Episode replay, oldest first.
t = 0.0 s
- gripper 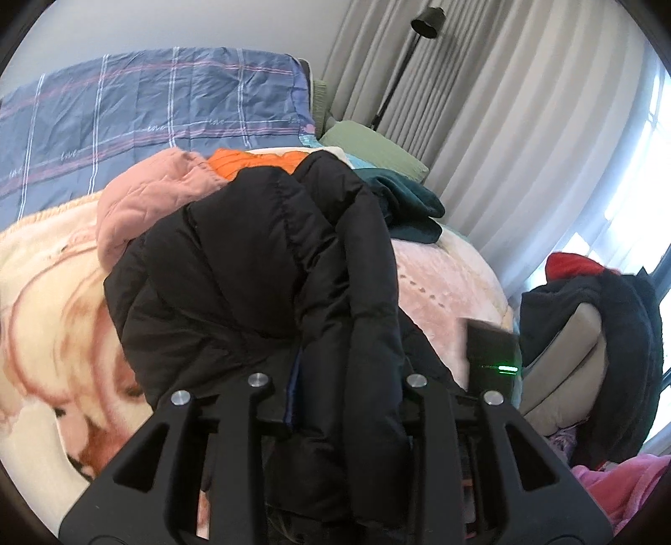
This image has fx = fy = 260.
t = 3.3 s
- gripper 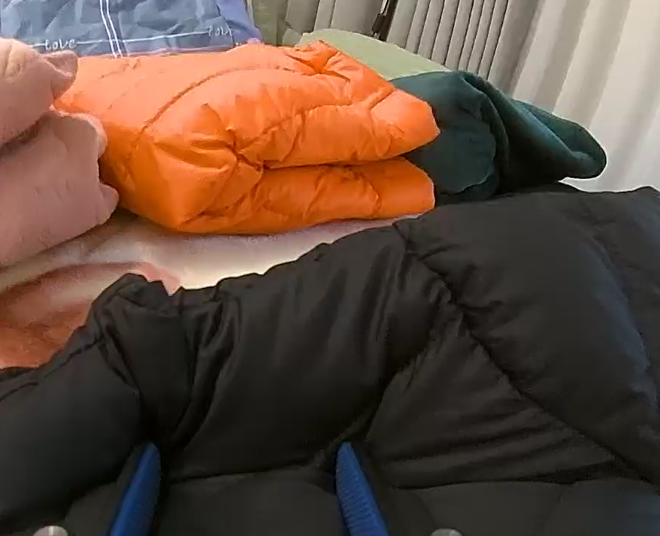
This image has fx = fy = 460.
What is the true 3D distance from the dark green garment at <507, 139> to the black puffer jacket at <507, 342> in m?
0.311 meters.
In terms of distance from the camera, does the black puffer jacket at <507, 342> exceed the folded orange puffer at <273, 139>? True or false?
False.
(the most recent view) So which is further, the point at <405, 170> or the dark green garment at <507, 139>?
The dark green garment at <507, 139>.
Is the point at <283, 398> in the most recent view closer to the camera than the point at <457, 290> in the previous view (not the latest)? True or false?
True.
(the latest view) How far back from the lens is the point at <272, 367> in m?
0.111 meters.
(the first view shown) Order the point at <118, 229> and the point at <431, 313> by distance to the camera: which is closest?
The point at <118, 229>.
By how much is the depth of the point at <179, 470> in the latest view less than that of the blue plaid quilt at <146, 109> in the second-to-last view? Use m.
0.516 meters.
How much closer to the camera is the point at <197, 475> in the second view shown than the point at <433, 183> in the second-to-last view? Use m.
1.056 meters.
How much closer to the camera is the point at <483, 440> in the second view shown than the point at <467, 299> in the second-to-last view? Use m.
0.359 meters.
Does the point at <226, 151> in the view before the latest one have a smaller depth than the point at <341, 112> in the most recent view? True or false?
False.
